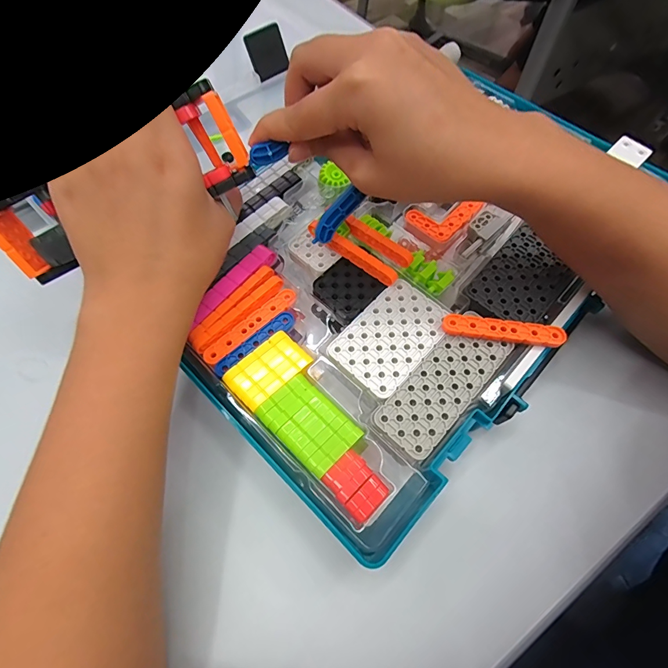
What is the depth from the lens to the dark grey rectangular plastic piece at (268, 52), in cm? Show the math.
Edges: (258, 28), (276, 76)
Physical size across the line of sight ≈ 4.9 cm
Apparent size = sqrt((276 - 258)^2 + (76 - 28)^2) = 51 px
Focal length ≈ 380 px
Distance = focal length * physical size / apparent size = 380 * 4.9 / 51 = 36.5 cm
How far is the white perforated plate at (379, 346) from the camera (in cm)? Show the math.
Edges: (427, 297), (355, 379)
Physical size across the line of sight ≈ 7.2 cm
Apparent size = sqrt((427 - 355)^2 + (379 - 297)^2) = 109 px
Distance = focal length * physical size / apparent size = 380 * 7.2 / 109 = 25.1 cm
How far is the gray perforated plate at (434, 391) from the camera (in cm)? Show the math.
Edges: (510, 344), (414, 461)
Physical size across the line of sight ≈ 9.4 cm
Apparent size = sqrt((510 - 414)^2 + (461 - 344)^2) = 151 px
Distance = focal length * physical size / apparent size = 380 * 9.4 / 151 = 23.7 cm
